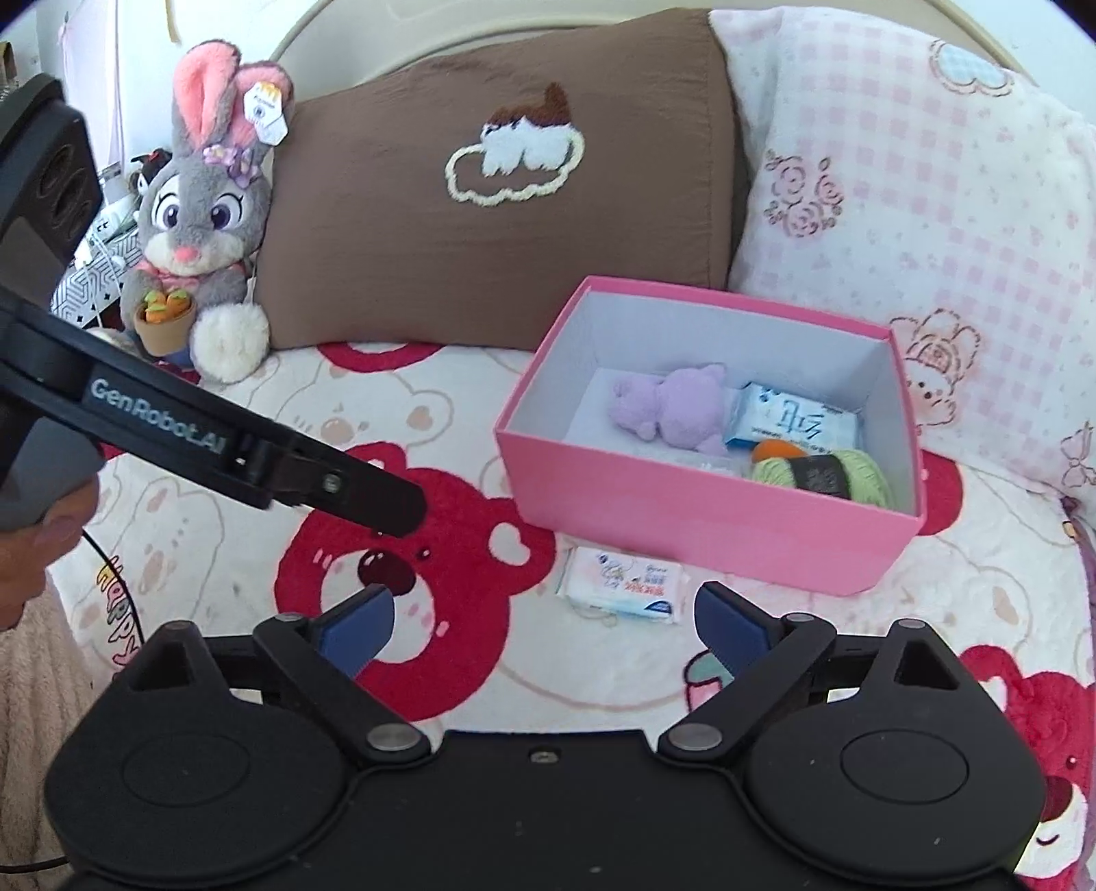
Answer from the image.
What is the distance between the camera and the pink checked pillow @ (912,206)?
It's about 28.4 centimetres away.
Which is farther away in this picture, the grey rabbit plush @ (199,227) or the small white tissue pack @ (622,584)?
the grey rabbit plush
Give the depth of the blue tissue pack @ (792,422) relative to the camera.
Approximately 41.2 centimetres.
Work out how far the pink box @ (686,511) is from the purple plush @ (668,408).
I get 13.4 centimetres.
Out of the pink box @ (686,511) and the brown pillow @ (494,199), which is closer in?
I'd say the pink box.
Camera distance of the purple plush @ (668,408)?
It's about 42.6 centimetres away.
